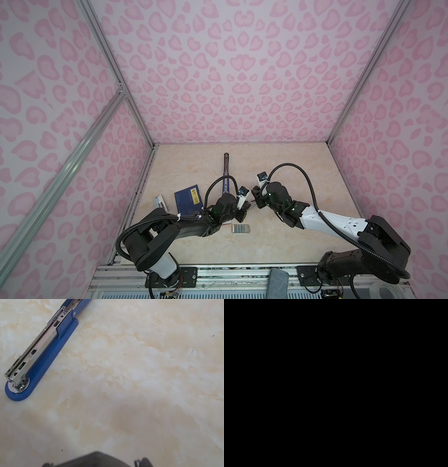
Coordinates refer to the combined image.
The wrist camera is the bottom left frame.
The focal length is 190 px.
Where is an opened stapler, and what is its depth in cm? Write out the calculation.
Pixel: (58, 331)
Endpoints: (48, 321), (69, 336)
Size in the image = √((69 - 48)² + (336 - 321)²) = 26 px
Physical size ≈ 3.9 cm
Depth = focal length · physical size / size in the image = 190 · 3.9 / 26 = 28.5 cm
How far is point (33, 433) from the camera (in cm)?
23.0
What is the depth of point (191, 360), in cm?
27.5
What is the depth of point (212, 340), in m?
0.292
